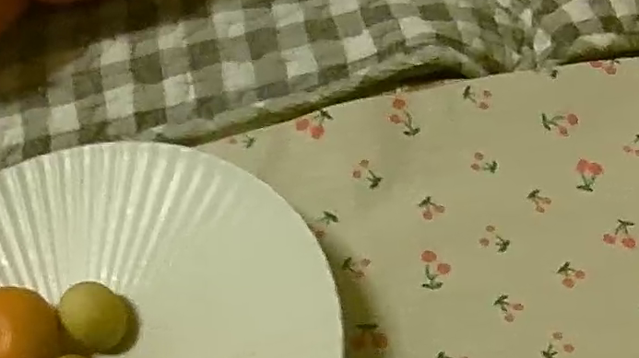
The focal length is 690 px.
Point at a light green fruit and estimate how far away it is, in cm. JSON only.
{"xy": [92, 314], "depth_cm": 26.2}
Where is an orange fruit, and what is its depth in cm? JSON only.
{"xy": [10, 326], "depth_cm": 24.9}
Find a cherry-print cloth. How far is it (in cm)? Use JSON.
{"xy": [573, 263], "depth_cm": 25.7}
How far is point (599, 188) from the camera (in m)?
0.28
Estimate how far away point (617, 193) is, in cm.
27.1
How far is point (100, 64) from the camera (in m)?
0.35
